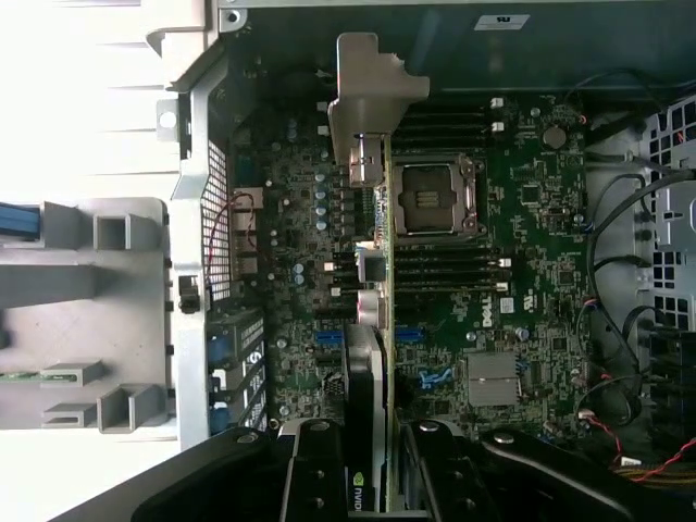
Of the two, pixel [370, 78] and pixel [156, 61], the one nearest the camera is pixel [370, 78].
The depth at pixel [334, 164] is 37.0 centimetres.
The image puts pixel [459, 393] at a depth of 37.3 centimetres.
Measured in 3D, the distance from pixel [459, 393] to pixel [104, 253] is 33.9 centimetres.
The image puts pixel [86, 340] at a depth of 38.2 centimetres.
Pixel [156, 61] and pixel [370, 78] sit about 34.9 centimetres from each other.
